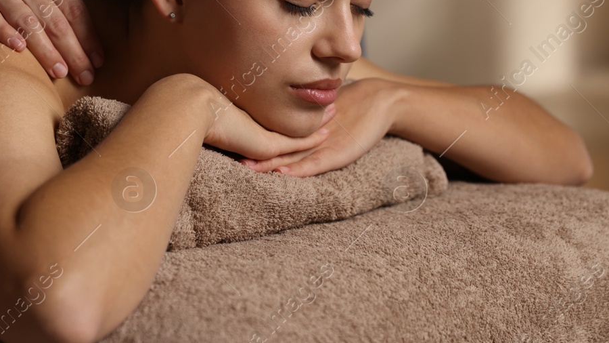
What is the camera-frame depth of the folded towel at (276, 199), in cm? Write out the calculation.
Opposite edges: (56, 135), (447, 187)
Real span parallel to the image plane ≈ 36.1 cm
Apparent span = √((447 − 56)² + (187 − 135)²) = 394 px
Focal length ≈ 900 px
Depth = focal length × real span / apparent span = 900 × 36.1 / 394 = 82.5 cm
